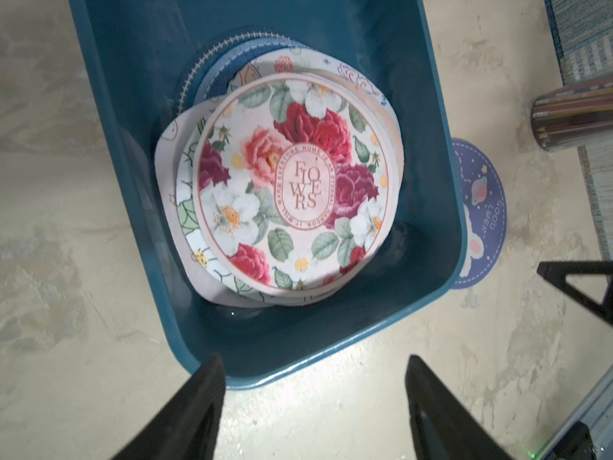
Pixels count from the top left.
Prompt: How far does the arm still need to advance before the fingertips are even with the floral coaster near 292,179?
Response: Looks like 14.7 centimetres.

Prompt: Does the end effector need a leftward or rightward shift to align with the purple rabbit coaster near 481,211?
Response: Hmm, right.

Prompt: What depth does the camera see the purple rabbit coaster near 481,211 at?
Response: 32.9 centimetres, roughly.

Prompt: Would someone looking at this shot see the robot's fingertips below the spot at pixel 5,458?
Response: No.

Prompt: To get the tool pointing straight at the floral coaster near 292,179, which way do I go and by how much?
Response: You'd go 3.0 centimetres to the left and 2.3 centimetres up.

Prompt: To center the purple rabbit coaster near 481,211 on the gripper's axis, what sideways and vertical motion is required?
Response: The in-plane displacement from the gripper axis to the purple rabbit coaster near 481,211 amounts to 19.7 centimetres to the right and 4.5 centimetres down.

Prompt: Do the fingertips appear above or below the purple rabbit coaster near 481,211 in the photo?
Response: The fingertips appear below the purple rabbit coaster near 481,211 in the photo.

